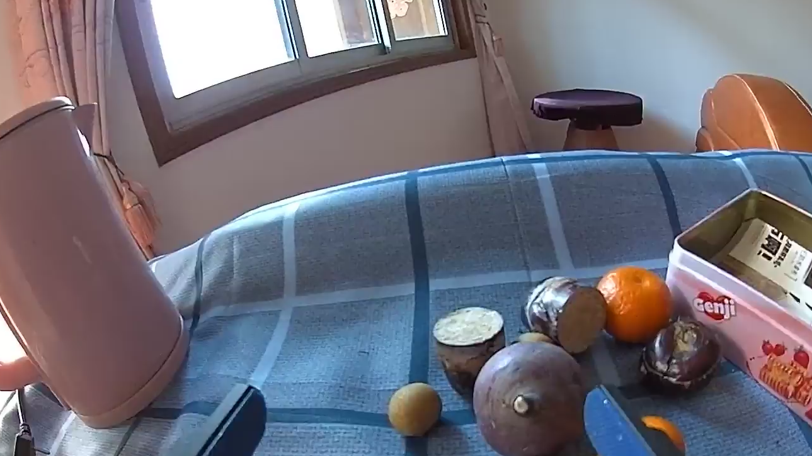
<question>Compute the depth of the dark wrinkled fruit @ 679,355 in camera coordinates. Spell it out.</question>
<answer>One hundred fifty-seven millimetres.</answer>
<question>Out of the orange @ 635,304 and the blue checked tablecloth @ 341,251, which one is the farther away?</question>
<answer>The blue checked tablecloth.</answer>
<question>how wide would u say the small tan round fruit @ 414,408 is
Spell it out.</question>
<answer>Twenty-seven millimetres.</answer>
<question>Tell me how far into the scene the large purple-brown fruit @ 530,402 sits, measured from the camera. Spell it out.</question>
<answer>One hundred thirty-one millimetres.</answer>
